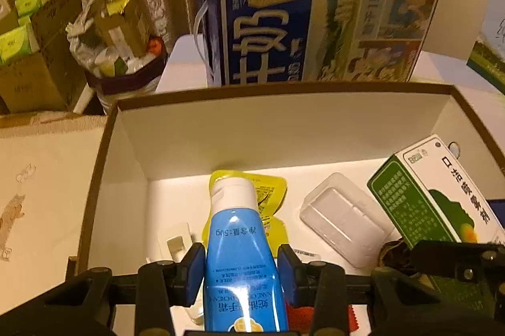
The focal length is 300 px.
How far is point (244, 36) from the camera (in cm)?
26.3
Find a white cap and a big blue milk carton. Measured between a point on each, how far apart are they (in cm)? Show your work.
White cap: pixel (230, 192), depth ≈ 16.6 cm
Big blue milk carton: pixel (297, 7), depth ≈ 25.0 cm
Gap in the image plane ≈ 18.0 cm
Depth gap = 25.0 − 16.6 = 8.4 cm
Distance = √(gap in the image plane² + depth gap²) = √(18.0² + 8.4²) = 19.9 cm
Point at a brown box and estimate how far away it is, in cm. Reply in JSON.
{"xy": [126, 29], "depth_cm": 81.5}
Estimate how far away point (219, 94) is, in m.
0.246
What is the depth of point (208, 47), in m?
0.298
